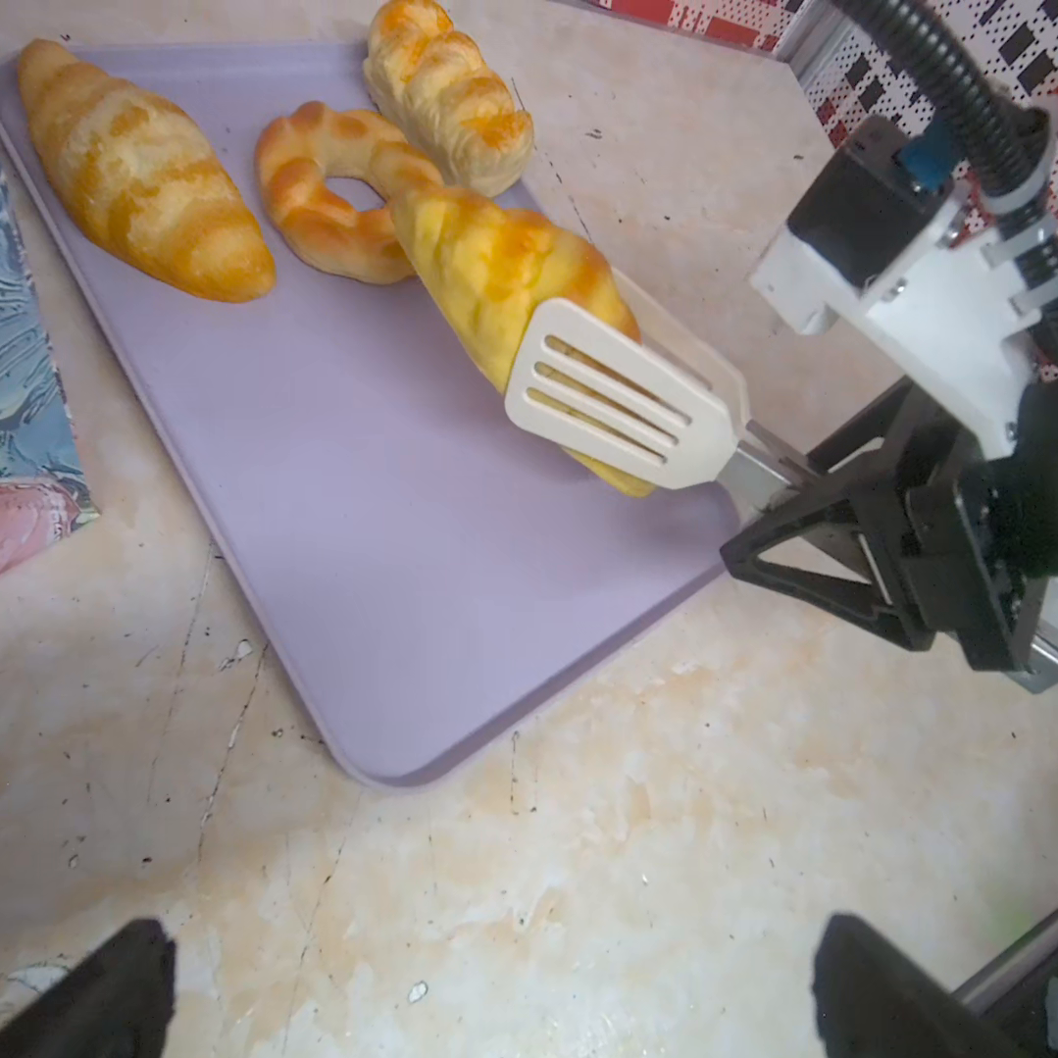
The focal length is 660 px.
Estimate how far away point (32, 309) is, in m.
0.17
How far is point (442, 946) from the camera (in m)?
0.26
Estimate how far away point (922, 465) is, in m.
0.20
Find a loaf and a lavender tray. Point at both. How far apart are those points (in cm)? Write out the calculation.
Loaf: pixel (148, 193), depth: about 28.4 cm
Lavender tray: pixel (442, 566), depth: about 31.5 cm
Difference across the image: about 19.4 cm
Depth difference = 31.5 - 28.4 = 3.1 cm
Distance = sqrt(difference across the image^2 + depth difference^2) = sqrt(19.4^2 + 3.1^2) = 19.6 cm
